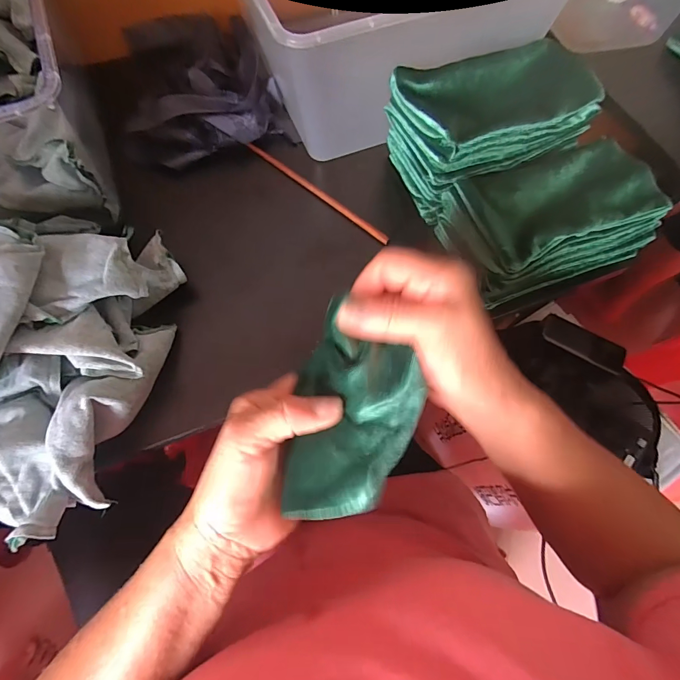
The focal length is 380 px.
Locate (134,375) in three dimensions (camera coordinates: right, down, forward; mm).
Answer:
(-159, 28, 297)

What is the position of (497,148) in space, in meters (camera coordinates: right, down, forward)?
(0.142, -0.172, 0.344)

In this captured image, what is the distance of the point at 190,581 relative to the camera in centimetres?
22.9

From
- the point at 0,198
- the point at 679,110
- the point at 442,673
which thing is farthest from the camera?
the point at 679,110

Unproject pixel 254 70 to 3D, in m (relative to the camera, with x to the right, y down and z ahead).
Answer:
(-0.095, -0.298, 0.424)

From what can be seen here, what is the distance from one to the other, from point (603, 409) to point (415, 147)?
1.590 ft

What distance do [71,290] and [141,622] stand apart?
238mm

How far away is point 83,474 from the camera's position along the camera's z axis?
0.915 feet

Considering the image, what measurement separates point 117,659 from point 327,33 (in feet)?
1.430

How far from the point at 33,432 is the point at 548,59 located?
0.546 metres

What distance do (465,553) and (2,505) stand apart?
38.1 centimetres

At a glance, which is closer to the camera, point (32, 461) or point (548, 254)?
point (32, 461)

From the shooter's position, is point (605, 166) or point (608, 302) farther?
point (608, 302)

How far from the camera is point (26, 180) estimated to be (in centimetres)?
31.9

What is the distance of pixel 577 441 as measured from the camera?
0.262 metres

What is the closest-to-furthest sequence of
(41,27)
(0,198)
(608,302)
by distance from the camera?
(41,27), (0,198), (608,302)

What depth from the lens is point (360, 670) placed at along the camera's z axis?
0.195 metres

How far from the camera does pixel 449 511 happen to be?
0.427 meters

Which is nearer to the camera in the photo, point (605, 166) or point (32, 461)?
point (32, 461)

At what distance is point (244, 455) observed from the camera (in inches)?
8.75

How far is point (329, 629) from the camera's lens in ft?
0.725

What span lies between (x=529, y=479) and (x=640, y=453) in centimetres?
40.5

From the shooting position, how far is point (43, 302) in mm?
295
